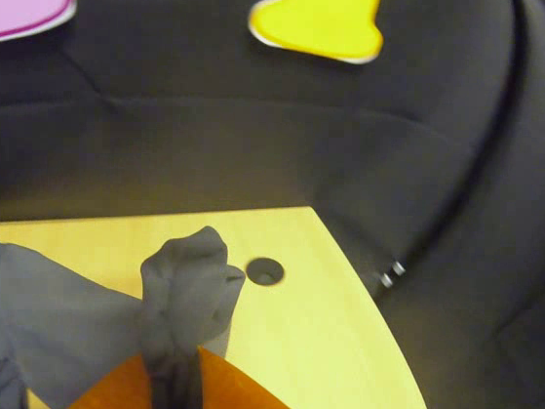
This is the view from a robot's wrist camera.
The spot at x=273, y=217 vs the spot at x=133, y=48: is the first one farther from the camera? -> Yes.
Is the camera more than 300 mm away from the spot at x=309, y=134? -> Yes.
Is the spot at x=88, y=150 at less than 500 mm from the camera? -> Yes.
